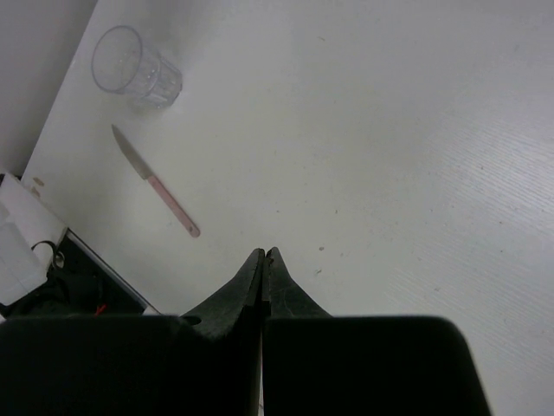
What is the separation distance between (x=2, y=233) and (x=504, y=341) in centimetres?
50.2

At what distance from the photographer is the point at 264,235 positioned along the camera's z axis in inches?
16.78

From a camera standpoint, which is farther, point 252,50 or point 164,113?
point 164,113

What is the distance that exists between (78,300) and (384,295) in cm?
40.5

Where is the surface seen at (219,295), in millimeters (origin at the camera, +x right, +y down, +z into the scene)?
(-16, 23, 94)

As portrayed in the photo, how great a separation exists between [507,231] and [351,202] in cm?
15.5

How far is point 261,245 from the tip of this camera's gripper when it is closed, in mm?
279

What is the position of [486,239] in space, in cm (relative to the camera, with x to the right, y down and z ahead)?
(20.4, 2.9, 33.4)

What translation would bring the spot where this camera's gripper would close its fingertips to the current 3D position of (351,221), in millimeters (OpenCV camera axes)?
(88, -7, 237)

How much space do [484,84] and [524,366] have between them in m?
0.275

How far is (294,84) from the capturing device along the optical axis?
41.7 cm

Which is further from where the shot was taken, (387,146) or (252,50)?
(252,50)

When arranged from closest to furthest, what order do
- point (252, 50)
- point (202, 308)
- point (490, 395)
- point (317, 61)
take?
point (202, 308) → point (490, 395) → point (317, 61) → point (252, 50)

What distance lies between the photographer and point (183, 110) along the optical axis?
1.577ft

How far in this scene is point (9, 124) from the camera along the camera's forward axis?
57.9 cm

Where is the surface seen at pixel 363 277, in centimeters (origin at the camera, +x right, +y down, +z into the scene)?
(9.4, 7.4, 37.9)

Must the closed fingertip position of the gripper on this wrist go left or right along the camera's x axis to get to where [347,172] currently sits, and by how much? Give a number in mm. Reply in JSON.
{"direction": "right", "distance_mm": 83}

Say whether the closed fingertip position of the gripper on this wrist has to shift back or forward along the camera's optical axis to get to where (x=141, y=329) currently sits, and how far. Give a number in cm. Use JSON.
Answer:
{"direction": "back", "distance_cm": 11.6}

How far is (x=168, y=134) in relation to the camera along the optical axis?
488 mm

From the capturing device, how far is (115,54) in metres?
0.424

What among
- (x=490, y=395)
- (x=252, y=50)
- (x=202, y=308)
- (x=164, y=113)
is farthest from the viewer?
(x=164, y=113)

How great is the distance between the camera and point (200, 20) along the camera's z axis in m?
0.476

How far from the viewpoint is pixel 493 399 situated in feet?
1.076

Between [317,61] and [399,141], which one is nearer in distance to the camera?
[399,141]

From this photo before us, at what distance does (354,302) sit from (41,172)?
0.567 meters

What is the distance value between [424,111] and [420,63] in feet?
0.172

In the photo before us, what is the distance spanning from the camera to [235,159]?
445mm
